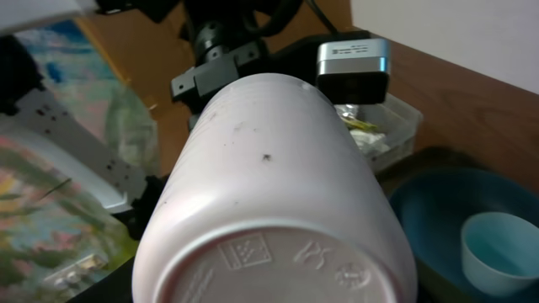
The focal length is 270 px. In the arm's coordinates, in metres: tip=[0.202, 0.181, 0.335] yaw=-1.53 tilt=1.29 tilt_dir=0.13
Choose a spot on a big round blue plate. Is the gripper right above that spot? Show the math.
Big round blue plate: pixel (451, 194)
Where the gripper would land: (266, 250)
Error right in the image ≈ 0.197 m
Error up in the image ≈ 0.226 m
Image right, in the arm's axes = (cos(yaw), sin(yaw)) = (cos(-1.53), sin(-1.53)) = (0.041, -0.999)
Image up, in the arm's axes = (-sin(yaw), cos(yaw)) = (0.999, 0.041)
Move = error right · image right + error up · image up = 0.197 · (0.041, -0.999) + 0.226 · (0.999, 0.041) = (0.234, -0.188) m
Goal = tip + move = (0.202, 0.181) + (0.234, -0.188) = (0.436, -0.007) m
Length of the move = √(0.234² + (-0.188)²) = 0.300 m
Lined up (within 0.02 m)? 0.300 ≥ 0.02, so no
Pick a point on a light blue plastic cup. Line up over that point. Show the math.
Light blue plastic cup: pixel (500, 236)
Where the gripper would land: (266, 250)
Error right in the image ≈ 0.199 m
Error up in the image ≈ 0.127 m
Image right, in the arm's axes = (cos(yaw), sin(yaw)) = (cos(-1.53), sin(-1.53)) = (0.041, -0.999)
Image up, in the arm's axes = (-sin(yaw), cos(yaw)) = (0.999, 0.041)
Move = error right · image right + error up · image up = 0.199 · (0.041, -0.999) + 0.127 · (0.999, 0.041) = (0.135, -0.194) m
Goal = tip + move = (0.202, 0.181) + (0.135, -0.194) = (0.337, -0.013) m
Length of the move = √(0.135² + (-0.194)²) = 0.236 m
Lined up to begin with (within 0.02 m)? 0.236 ≥ 0.02, so no
